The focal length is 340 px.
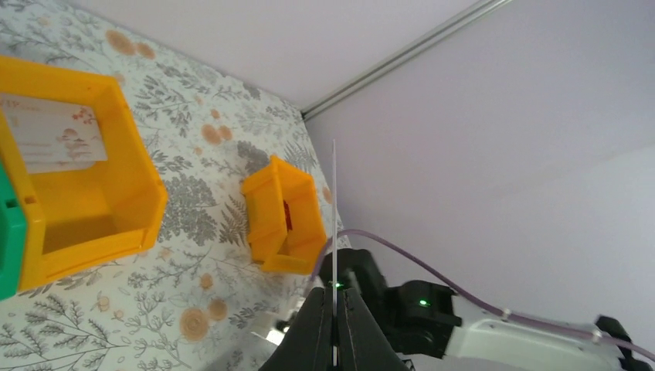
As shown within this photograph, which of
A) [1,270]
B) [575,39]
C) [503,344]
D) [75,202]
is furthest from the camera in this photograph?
[575,39]

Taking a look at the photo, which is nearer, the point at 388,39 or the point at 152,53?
the point at 152,53

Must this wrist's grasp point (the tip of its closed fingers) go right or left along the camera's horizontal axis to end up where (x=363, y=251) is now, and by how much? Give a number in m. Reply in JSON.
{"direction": "right", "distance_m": 0.040}

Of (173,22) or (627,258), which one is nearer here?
(173,22)

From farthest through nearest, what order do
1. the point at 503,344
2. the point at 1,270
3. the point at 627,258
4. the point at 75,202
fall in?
the point at 627,258 > the point at 503,344 > the point at 75,202 > the point at 1,270

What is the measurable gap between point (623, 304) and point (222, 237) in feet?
2.596

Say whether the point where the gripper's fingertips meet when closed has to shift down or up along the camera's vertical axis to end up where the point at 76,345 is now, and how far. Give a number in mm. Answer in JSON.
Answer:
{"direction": "down", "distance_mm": 107}

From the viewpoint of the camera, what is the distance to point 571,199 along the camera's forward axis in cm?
71.2

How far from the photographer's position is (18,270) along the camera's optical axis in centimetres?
24.2

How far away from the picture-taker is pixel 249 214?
0.557 meters

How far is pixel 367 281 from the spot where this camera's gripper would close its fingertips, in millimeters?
303

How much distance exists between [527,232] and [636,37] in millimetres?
447

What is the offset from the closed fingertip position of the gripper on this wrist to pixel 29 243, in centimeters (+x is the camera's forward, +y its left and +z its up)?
(14.4, 21.8, -0.8)

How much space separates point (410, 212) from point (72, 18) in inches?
29.59

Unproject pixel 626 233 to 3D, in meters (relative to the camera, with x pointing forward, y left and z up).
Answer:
(0.670, -0.603, -0.100)

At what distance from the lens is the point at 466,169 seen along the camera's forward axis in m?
0.806

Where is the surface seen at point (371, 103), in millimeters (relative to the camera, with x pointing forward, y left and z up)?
(914, -115, 222)

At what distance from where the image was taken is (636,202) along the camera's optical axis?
66.4 cm

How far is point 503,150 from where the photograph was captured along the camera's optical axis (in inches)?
30.38

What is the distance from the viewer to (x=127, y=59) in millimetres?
478

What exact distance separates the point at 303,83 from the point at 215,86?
26.8cm

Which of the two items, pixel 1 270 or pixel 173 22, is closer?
pixel 1 270

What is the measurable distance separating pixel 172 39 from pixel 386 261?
69.1 cm

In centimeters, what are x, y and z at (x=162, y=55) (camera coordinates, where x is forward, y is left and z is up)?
(54.5, 27.3, 21.2)

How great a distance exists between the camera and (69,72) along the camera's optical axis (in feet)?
1.011

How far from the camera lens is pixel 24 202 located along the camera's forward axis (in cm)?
23.5

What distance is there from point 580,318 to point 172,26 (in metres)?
0.966
